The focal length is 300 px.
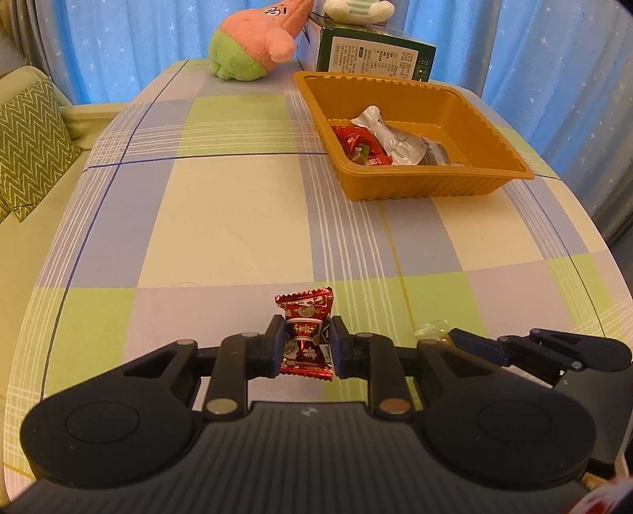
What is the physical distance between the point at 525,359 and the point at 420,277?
12.2 centimetres

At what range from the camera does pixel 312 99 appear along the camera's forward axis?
29.3 cm

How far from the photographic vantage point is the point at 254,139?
0.348 m

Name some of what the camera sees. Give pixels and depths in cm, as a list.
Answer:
- red candy (305, 331): 15.3 cm

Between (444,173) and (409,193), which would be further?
(409,193)

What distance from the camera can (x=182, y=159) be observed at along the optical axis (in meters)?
0.314

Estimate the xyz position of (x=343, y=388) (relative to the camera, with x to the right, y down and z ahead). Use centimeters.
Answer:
(2.3, 9.5, 18.6)

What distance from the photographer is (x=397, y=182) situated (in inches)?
10.68

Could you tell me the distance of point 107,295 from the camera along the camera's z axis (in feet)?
0.665

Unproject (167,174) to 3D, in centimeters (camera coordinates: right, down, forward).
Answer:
(-15.9, -8.5, 29.7)

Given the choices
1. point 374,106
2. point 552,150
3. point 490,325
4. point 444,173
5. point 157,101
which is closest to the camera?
point 490,325

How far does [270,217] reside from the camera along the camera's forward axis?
273mm

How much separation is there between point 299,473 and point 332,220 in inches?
9.82

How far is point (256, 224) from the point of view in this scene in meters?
0.266

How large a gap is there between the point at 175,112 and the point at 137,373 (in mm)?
426

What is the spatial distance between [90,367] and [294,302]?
167mm

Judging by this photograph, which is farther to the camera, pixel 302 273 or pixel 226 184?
pixel 226 184

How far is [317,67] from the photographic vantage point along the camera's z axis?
1.354 ft
